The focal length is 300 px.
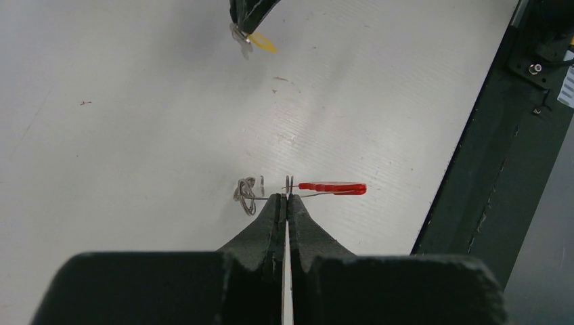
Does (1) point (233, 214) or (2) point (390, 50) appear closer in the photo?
(1) point (233, 214)

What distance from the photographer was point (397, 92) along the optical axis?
1.183ft

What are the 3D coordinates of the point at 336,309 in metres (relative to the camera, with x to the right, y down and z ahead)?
(0.005, 0.015, 0.030)

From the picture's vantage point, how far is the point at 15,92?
0.31 m

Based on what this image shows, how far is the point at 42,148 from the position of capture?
12.29 inches

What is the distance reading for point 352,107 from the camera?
0.35 metres

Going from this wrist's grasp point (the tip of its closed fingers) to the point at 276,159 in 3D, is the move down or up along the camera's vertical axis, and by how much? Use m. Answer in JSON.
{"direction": "up", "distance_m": 0.025}

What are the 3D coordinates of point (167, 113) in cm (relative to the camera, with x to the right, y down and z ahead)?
(-13.8, -5.8, 32.8)

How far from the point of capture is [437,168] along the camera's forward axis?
0.36 meters

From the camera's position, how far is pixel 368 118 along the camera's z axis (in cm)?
35.5

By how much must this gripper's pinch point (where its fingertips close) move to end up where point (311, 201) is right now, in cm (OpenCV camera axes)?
(2.5, 2.4, 19.4)

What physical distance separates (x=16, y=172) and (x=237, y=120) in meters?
0.24

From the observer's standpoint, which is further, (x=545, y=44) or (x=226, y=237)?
(x=545, y=44)

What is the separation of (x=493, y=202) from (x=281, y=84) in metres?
0.30

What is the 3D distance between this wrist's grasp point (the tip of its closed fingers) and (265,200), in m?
0.19

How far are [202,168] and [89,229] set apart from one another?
136 millimetres

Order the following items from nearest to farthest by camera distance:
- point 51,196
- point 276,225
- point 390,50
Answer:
1. point 276,225
2. point 51,196
3. point 390,50

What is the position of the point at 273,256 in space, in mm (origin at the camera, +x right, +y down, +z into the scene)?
(-4, 23, 74)

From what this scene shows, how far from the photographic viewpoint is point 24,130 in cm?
31.1

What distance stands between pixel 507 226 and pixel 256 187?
32.2cm

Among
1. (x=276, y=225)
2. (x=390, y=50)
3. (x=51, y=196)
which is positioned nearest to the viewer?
(x=276, y=225)

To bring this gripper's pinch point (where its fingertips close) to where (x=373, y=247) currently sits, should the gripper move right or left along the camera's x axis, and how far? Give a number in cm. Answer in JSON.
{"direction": "right", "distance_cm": 10.0}

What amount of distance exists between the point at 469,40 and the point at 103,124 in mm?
455

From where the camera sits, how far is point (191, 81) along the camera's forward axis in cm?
33.3

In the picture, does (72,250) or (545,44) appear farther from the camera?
(545,44)

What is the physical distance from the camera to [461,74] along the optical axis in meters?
0.37

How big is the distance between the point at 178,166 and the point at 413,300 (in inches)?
12.91
